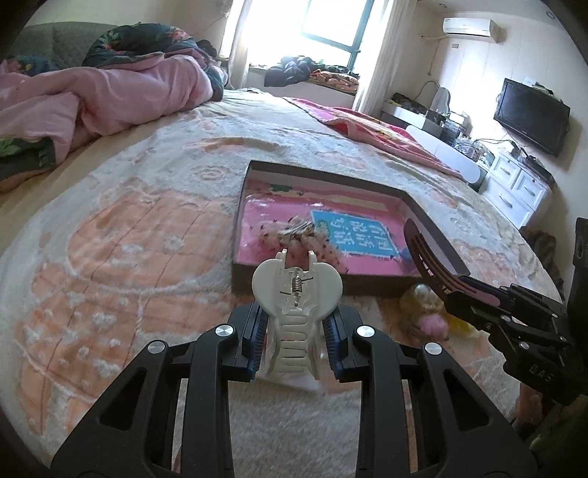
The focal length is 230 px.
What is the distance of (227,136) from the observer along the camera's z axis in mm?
498

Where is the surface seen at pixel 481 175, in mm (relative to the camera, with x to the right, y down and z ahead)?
(1507, -471, 1304)

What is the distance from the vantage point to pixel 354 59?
2.590 meters

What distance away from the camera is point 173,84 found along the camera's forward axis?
1.754 feet

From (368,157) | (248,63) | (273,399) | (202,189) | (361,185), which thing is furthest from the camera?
(248,63)

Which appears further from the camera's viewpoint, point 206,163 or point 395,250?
point 206,163

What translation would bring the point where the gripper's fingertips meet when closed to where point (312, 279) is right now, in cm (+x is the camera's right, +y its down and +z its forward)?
(0.9, -1.4, -2.8)

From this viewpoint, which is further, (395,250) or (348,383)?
(395,250)

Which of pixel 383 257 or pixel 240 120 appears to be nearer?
pixel 383 257

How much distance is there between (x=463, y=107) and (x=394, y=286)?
9.025 feet

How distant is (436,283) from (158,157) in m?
0.466

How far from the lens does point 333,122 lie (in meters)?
0.829

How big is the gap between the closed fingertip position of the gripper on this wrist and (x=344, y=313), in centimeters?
4.5

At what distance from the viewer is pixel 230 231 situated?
26.1cm

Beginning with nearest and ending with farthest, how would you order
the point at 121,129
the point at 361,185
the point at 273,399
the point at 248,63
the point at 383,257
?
1. the point at 273,399
2. the point at 383,257
3. the point at 361,185
4. the point at 121,129
5. the point at 248,63

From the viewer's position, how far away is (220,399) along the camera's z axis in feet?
0.159

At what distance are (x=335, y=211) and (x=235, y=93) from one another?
137.0 centimetres

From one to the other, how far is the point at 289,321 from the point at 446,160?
2.221 m

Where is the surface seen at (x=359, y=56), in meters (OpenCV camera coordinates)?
(0.986, -2.645, 2.488)

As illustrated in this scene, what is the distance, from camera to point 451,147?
160.6 centimetres

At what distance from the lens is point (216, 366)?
0.060m

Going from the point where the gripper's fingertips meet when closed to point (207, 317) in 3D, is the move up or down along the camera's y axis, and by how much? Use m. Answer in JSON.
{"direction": "down", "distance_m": 0.033}

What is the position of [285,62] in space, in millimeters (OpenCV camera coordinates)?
(-96, -2130, 2219)

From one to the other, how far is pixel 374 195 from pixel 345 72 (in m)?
2.993

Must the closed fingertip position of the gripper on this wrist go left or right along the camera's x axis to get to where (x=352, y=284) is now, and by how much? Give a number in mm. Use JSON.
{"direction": "right", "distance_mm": 54}

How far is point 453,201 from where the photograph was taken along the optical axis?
1.820ft

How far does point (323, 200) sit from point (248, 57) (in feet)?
8.307
